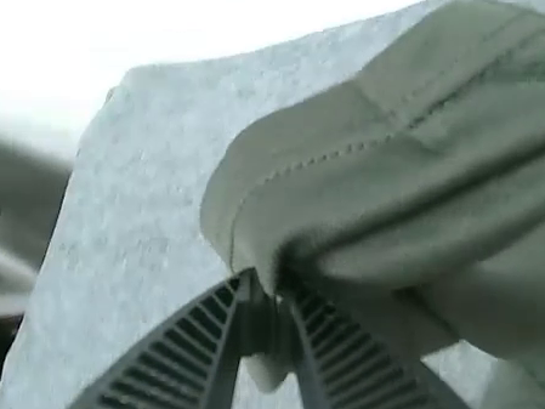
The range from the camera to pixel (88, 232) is 0.445 m.
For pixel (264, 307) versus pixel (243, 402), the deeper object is pixel (243, 402).
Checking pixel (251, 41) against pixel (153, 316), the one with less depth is pixel (153, 316).
